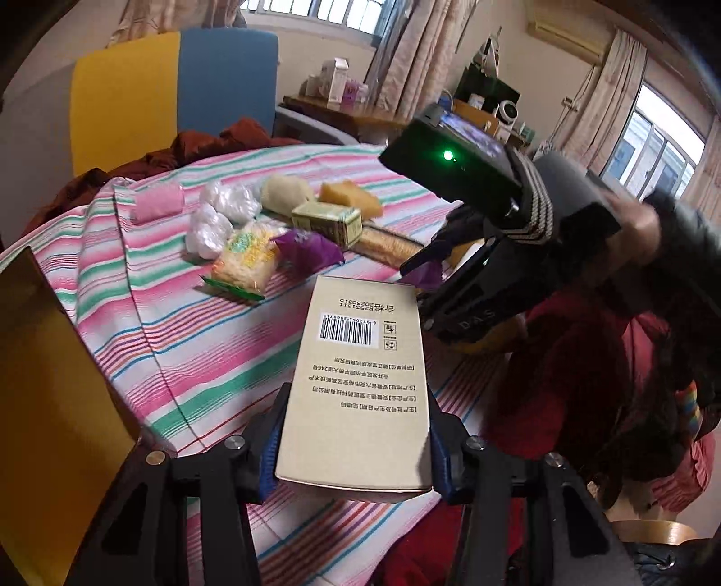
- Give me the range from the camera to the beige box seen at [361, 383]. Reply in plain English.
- Looks like 10 cm.
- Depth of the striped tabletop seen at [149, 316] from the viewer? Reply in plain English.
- The depth is 18 cm.
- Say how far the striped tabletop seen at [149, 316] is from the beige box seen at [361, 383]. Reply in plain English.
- It's about 18 cm.
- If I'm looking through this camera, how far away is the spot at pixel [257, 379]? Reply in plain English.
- Close to 17 cm.
